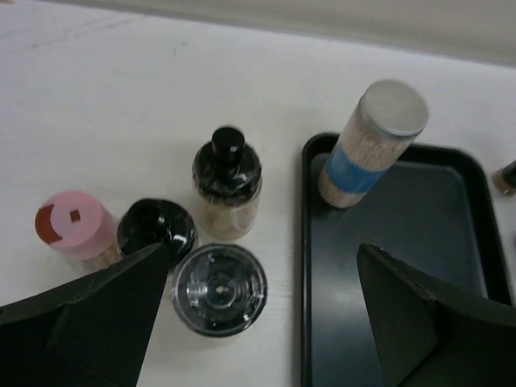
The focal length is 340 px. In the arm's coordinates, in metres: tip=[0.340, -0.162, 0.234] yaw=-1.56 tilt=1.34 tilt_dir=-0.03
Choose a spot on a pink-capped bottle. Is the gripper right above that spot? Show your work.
Pink-capped bottle: pixel (74, 222)
Where the gripper would land: (242, 294)
Error right in the picture ≈ -0.124 m
Error up in the picture ≈ 0.053 m
Picture right, in the arm's axes = (cos(yaw), sin(yaw)) = (cos(-1.56), sin(-1.56)) = (0.011, -1.000)
Picture up, in the arm's axes = (-sin(yaw), cos(yaw)) = (1.000, 0.011)
Move = error right × picture right + error up × picture up = -0.124 × (0.011, -1.000) + 0.053 × (1.000, 0.011) = (0.052, 0.125) m
Target = tip + move = (0.340, -0.162) + (0.052, 0.125) = (0.392, -0.037) m
Distance to move = √(0.052² + 0.125²) = 0.135 m
Lined up (within 0.02 m)? 0.135 ≥ 0.02, so no
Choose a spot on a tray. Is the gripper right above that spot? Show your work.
Tray: pixel (429, 213)
Where the gripper would land: (242, 294)
Error right in the picture ≈ 0.239 m
Error up in the picture ≈ 0.135 m
Picture right, in the arm's axes = (cos(yaw), sin(yaw)) = (cos(-1.56), sin(-1.56)) = (0.011, -1.000)
Picture up, in the arm's axes = (-sin(yaw), cos(yaw)) = (1.000, 0.011)
Move = error right × picture right + error up × picture up = 0.239 × (0.011, -1.000) + 0.135 × (1.000, 0.011) = (0.138, -0.238) m
Target = tip + move = (0.340, -0.162) + (0.138, -0.238) = (0.478, -0.400) m
Distance to move = √(0.138² + (-0.238)²) = 0.275 m
Lined up (within 0.02 m)? 0.275 ≥ 0.02, so no
